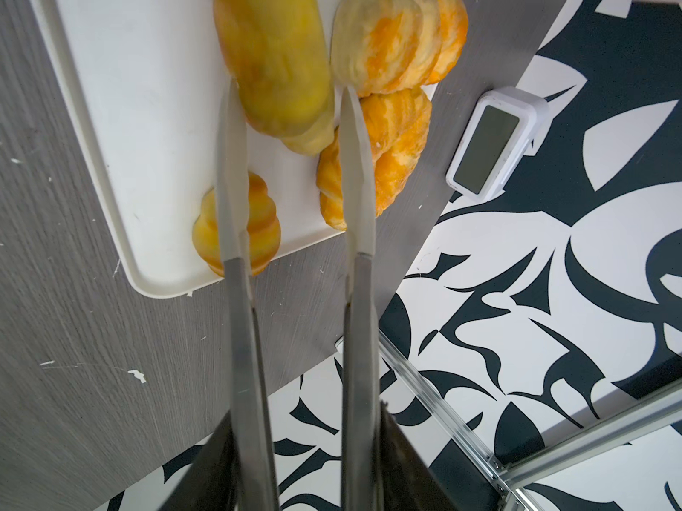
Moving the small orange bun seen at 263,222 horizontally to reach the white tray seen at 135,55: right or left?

Left.

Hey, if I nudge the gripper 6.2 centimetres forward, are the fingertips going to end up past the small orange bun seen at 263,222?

No.

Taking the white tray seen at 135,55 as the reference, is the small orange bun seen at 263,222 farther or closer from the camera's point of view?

Farther.

